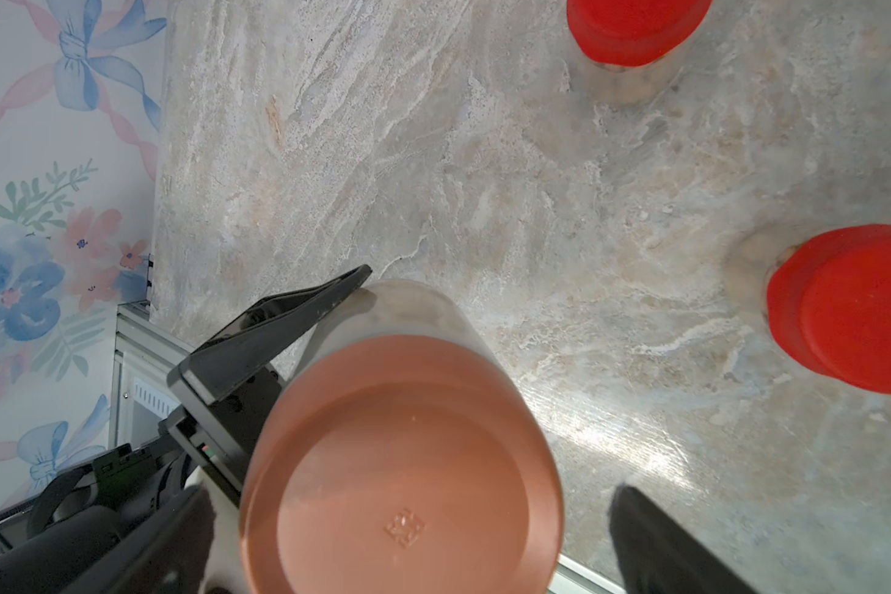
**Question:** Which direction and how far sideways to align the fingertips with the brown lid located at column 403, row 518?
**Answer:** Left: 0.4 centimeters.

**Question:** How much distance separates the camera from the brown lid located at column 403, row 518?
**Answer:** About 9.6 centimeters.

